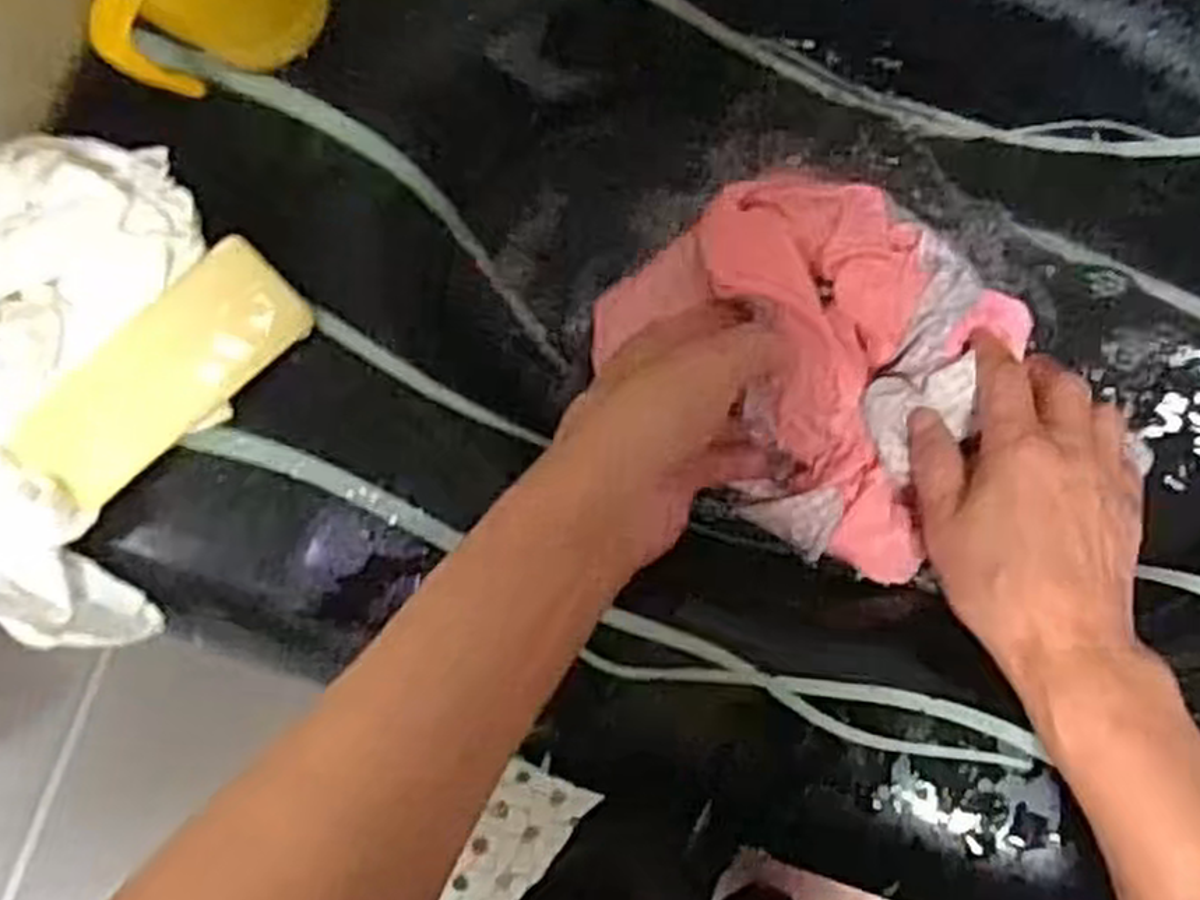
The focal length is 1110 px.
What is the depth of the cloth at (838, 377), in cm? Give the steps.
Opposite edges: (598, 299), (924, 565)
True size ≈ 19.6 cm
Size in the image = √((924 − 598)² + (565 − 299)²) = 421 px
Distance from the camera = focal length × true size ÷ size in the image = 1110 × 19.6 ÷ 421 = 51.7 cm
